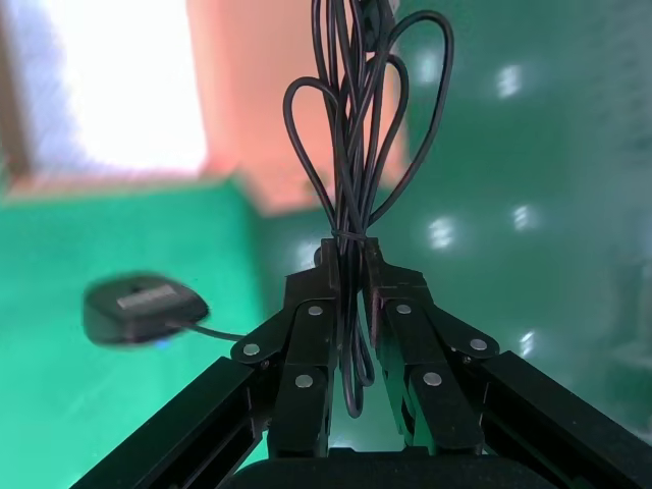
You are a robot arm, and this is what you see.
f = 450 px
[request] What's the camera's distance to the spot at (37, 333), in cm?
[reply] 36.0
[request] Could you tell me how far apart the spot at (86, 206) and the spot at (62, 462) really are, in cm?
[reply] 21.9
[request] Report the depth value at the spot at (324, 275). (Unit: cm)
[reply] 13.4
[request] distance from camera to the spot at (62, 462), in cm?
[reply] 37.0
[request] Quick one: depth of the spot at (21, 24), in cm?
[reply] 35.5
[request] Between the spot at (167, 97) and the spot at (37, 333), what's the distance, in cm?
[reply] 24.2
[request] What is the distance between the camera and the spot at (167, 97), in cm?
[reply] 42.8
